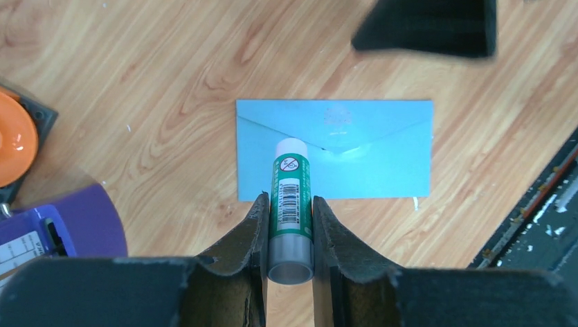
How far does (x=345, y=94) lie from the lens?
33.2 cm

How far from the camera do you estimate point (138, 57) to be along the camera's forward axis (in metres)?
0.315

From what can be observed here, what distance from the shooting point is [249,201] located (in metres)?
0.334

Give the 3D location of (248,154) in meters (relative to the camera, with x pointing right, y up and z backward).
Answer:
(-0.044, 0.009, -0.330)

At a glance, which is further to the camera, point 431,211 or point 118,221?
point 431,211

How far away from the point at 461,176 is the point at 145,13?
39.4 cm

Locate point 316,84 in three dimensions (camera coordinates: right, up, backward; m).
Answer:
(0.031, 0.087, -0.329)

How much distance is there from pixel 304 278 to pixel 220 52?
272 millimetres

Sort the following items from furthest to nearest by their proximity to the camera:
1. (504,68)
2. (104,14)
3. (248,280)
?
(504,68) > (104,14) > (248,280)

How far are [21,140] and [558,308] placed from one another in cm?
38.5

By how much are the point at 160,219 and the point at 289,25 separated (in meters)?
0.252

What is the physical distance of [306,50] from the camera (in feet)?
1.068

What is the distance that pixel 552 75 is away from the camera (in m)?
0.345

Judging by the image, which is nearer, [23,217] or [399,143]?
[23,217]

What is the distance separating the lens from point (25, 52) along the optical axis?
0.308 meters

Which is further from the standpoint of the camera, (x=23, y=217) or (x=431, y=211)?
(x=431, y=211)

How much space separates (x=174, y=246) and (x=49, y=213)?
0.388 feet

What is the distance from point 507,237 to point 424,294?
0.421m

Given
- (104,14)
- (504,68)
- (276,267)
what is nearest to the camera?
(276,267)

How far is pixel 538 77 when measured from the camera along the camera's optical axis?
0.344 meters

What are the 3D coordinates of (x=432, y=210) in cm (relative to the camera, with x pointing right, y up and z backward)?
(17.0, -5.6, -34.8)

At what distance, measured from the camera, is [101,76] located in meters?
0.314

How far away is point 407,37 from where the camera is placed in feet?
0.527
